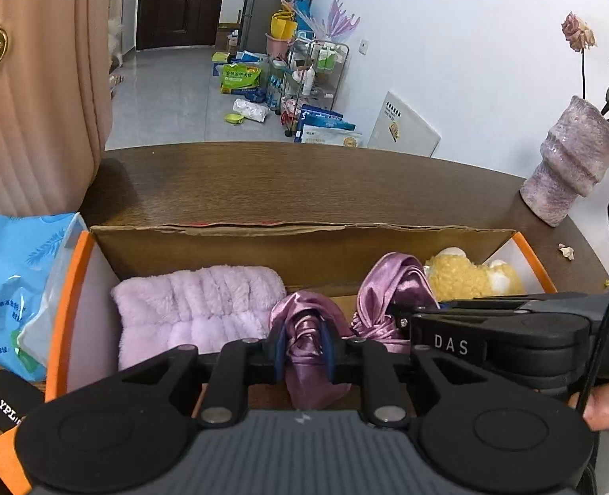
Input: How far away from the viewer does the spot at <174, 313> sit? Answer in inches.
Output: 5.5 in
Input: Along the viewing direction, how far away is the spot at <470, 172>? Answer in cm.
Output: 43.4 cm
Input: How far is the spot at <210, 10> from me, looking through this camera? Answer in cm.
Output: 282.9 cm
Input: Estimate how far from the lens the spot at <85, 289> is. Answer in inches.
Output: 4.4 in
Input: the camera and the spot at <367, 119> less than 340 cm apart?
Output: yep
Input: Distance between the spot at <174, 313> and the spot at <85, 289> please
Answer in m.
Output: 0.049 m
